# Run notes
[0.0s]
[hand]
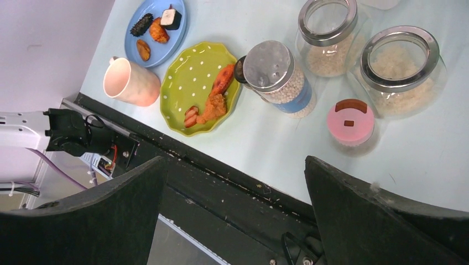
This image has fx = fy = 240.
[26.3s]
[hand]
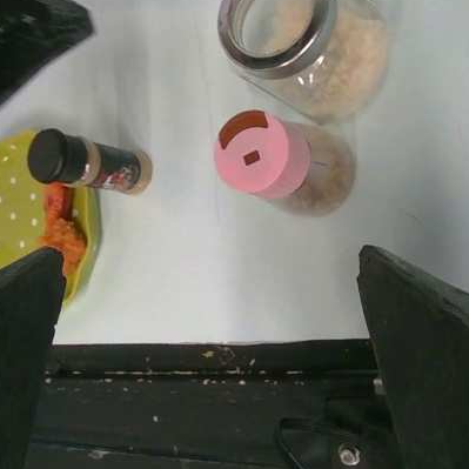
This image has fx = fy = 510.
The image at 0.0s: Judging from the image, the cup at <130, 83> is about 12 cm long.
